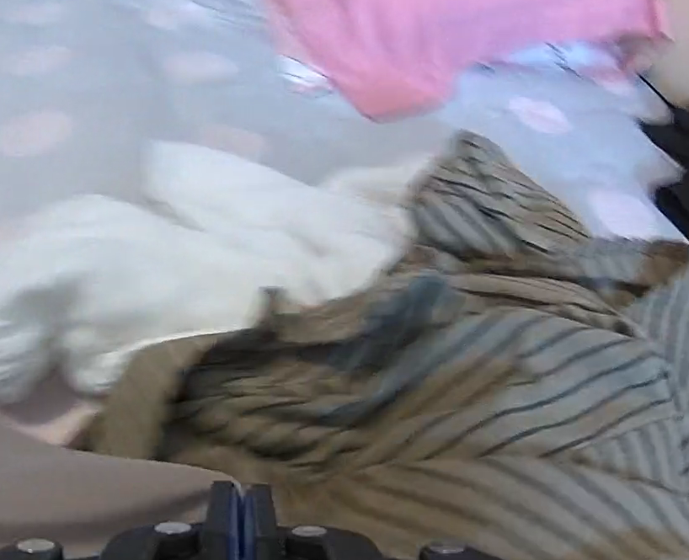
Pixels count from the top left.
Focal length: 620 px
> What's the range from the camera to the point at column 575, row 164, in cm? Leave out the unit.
57.2
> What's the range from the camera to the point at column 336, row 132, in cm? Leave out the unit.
55.3
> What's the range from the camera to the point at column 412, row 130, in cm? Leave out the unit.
57.1
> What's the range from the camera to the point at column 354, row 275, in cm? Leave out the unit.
33.3
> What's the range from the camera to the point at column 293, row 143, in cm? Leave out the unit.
53.3
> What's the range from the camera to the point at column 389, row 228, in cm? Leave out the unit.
35.9
